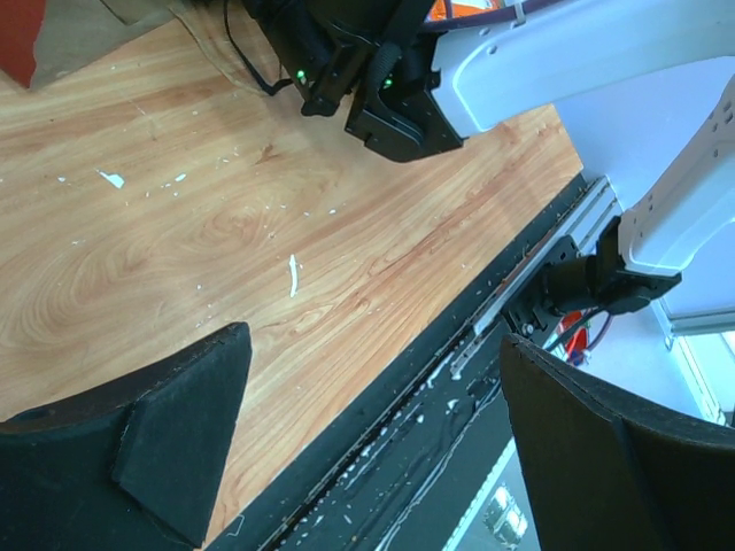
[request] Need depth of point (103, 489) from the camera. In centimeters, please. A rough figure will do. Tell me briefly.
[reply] From the viewpoint of this photo, point (103, 489) is 7 centimeters away.
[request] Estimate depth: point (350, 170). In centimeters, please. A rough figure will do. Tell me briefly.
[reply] The distance from the camera to point (350, 170) is 41 centimeters.
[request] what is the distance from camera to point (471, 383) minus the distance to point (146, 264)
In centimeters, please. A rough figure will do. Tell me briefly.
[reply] Compared with point (146, 264), point (471, 383) is farther from the lens by 16 centimeters.
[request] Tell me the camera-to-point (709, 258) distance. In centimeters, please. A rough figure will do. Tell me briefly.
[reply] The range from the camera to point (709, 258) is 72 centimeters.
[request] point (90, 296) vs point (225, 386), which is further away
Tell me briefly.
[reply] Between point (225, 386) and point (90, 296), the one that lies farther from the camera is point (90, 296).
